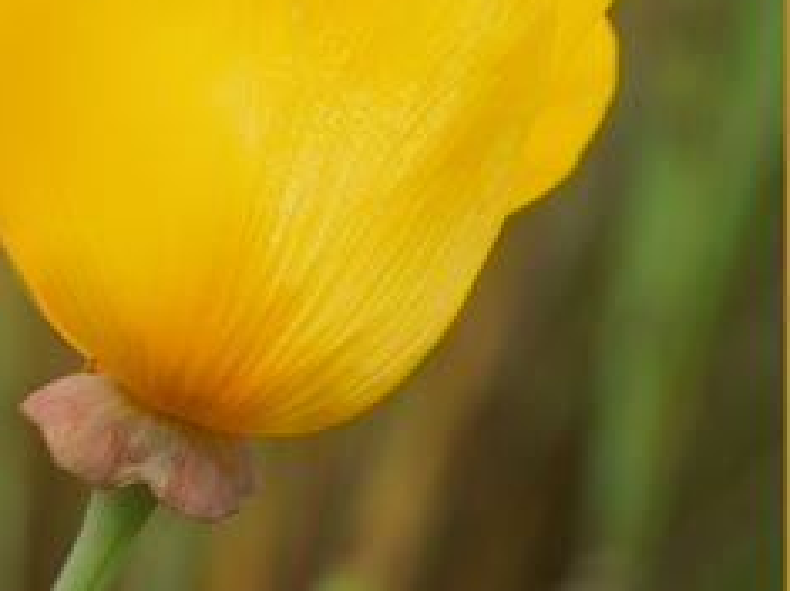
max dimension of the pinkish sepal cap - 0.012 m.
the yellow poppy flower distance from viewpoint - 0.182 m.
estimated depth of the pinkish sepal cap - 0.188 m.
